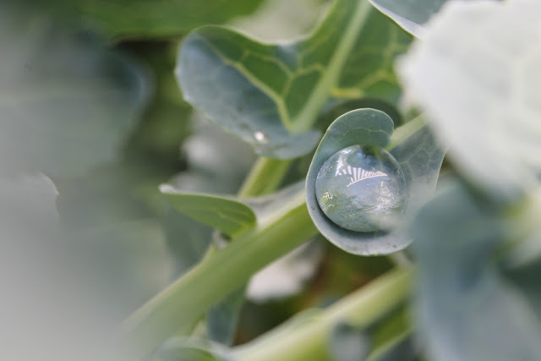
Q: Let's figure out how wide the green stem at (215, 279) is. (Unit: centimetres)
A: 0.3
